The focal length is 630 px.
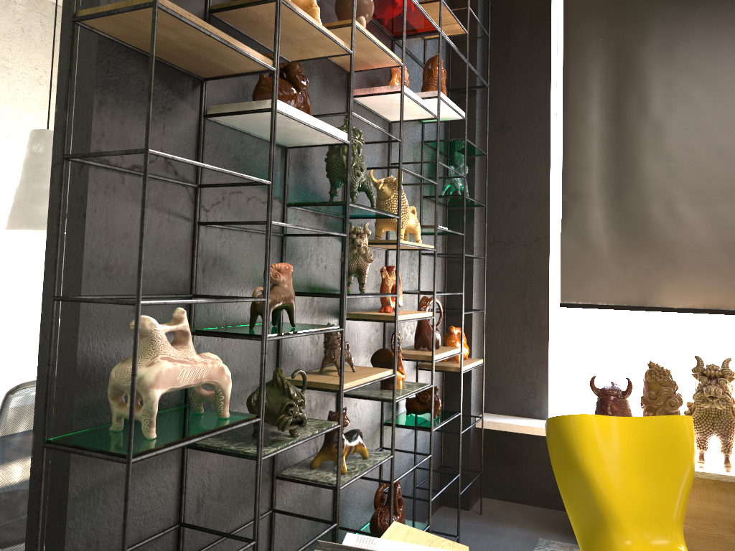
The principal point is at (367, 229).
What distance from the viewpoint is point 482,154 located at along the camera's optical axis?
414 cm

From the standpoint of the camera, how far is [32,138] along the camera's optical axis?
152 centimetres

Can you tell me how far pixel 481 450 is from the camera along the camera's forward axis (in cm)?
430

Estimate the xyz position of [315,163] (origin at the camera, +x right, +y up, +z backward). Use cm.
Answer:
(-22, 27, -263)

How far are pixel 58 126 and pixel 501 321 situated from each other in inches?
132

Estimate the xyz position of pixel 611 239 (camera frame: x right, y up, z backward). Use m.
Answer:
(1.57, -0.06, -4.09)

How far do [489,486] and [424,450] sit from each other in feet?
2.55

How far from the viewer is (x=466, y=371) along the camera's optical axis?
367cm

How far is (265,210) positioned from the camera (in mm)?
2295

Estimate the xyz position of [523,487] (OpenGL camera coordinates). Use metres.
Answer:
(1.03, -1.70, -4.19)

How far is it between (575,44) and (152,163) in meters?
3.38

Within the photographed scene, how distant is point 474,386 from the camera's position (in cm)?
415

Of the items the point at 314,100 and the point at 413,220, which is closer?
the point at 314,100

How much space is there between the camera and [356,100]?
2.96 metres

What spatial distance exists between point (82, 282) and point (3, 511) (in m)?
0.54

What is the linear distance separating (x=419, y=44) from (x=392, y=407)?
216 centimetres

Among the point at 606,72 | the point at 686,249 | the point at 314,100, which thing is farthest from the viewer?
the point at 606,72

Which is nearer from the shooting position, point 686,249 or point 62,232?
point 62,232

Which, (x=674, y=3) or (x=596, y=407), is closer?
(x=596, y=407)

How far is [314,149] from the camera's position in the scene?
262cm

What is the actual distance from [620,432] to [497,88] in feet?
8.33

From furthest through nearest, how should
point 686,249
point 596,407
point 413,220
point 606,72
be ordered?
1. point 606,72
2. point 686,249
3. point 596,407
4. point 413,220

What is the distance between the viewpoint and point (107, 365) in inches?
64.5
